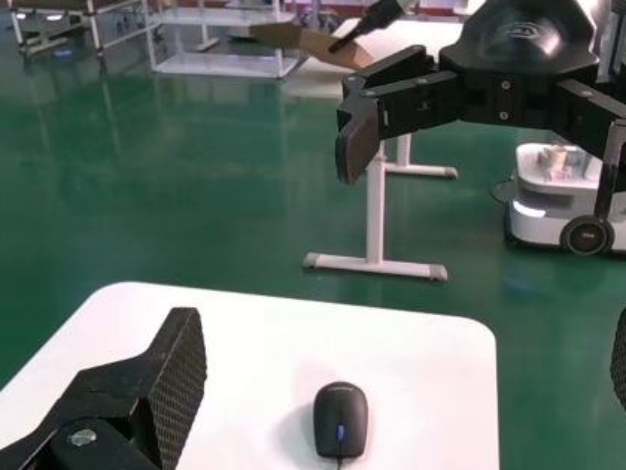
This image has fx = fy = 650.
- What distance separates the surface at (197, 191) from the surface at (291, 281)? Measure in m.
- ~0.896 meters
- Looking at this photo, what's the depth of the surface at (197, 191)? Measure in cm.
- ~306.2 centimeters
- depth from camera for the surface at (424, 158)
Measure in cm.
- ~327.6 centimeters
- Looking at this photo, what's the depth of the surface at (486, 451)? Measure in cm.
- ~67.8 centimeters
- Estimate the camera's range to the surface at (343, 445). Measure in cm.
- ~65.9 centimeters
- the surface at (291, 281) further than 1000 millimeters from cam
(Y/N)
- Y
